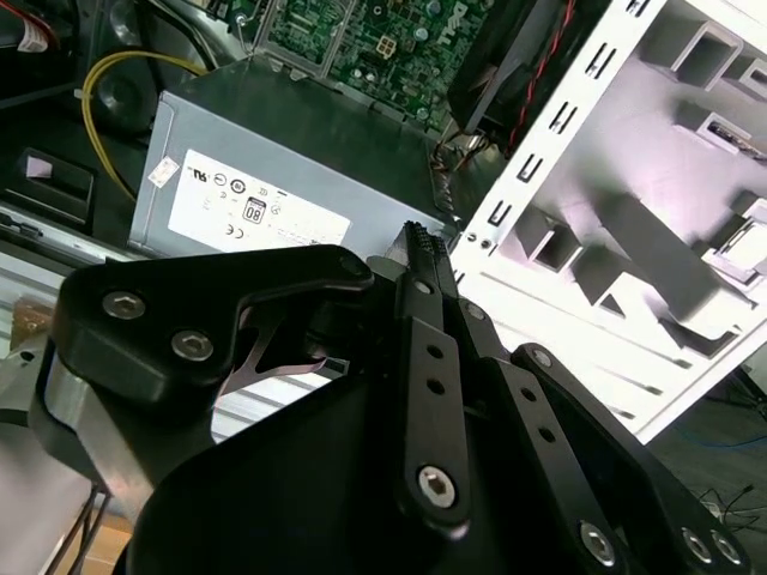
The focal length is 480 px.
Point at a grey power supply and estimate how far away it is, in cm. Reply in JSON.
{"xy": [265, 161], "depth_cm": 20.7}
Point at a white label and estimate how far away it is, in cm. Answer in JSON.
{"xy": [165, 168], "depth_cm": 21.0}
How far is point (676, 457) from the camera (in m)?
1.779
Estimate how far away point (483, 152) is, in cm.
27.8
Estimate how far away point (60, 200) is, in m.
0.222
